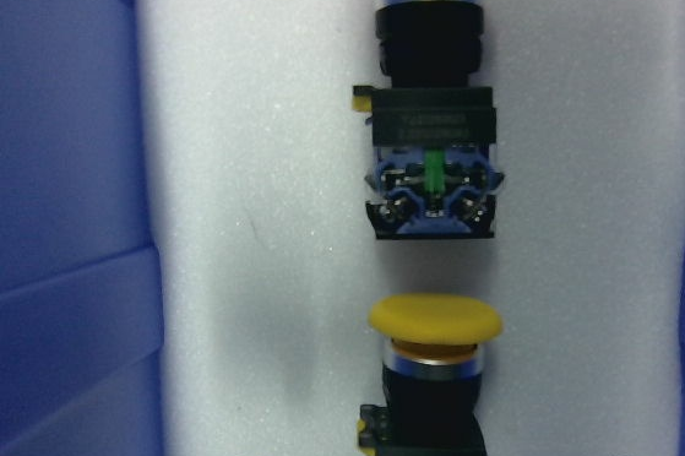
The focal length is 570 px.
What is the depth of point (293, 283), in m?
0.183
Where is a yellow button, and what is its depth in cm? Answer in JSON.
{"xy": [418, 318], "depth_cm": 16.0}
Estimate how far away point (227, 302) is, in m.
0.184
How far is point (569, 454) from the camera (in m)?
0.192
